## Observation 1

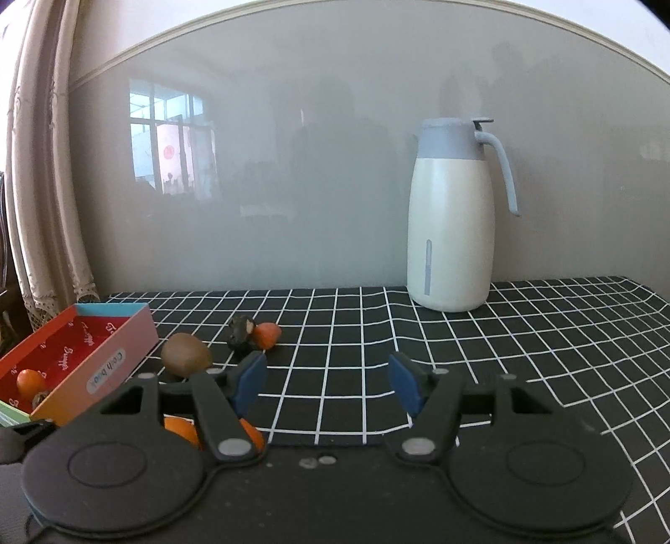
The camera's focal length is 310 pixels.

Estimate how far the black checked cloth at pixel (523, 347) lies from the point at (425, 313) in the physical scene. Approximately 0.149 m.
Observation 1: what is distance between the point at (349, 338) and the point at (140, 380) About 0.313 m, straight-line.
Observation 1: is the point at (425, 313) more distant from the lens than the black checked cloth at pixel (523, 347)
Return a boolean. true
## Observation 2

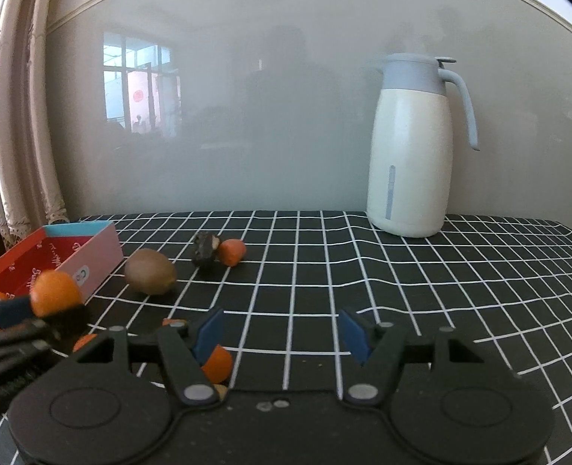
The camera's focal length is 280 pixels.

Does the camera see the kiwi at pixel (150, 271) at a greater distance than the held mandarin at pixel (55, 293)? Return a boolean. true
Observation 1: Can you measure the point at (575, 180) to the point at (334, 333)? Straight line: 0.528 m.
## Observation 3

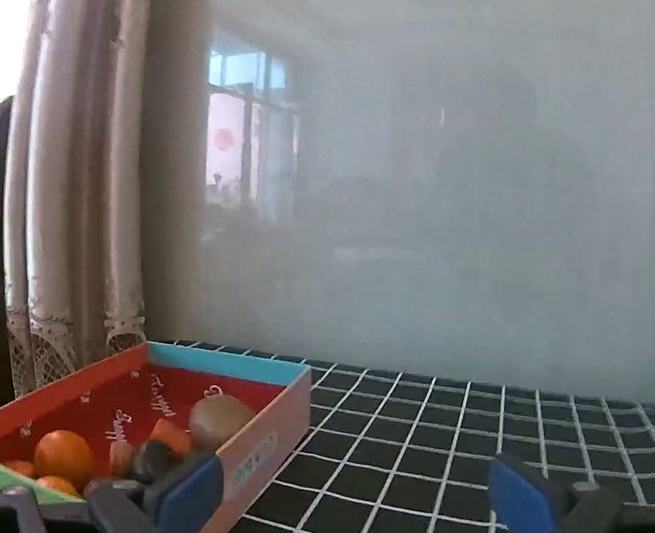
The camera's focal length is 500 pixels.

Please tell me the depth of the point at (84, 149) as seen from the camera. Roughly 0.647 m from the viewpoint.
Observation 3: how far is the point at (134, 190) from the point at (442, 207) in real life It comes to 0.412 m.
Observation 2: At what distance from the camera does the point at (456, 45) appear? 0.356 m or so.
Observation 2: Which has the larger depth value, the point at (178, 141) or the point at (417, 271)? The point at (178, 141), by depth.
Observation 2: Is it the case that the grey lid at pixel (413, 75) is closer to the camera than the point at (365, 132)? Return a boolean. true
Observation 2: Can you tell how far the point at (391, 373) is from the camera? 0.061 m or so.
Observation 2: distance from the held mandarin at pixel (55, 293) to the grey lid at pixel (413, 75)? About 0.432 m, straight-line.
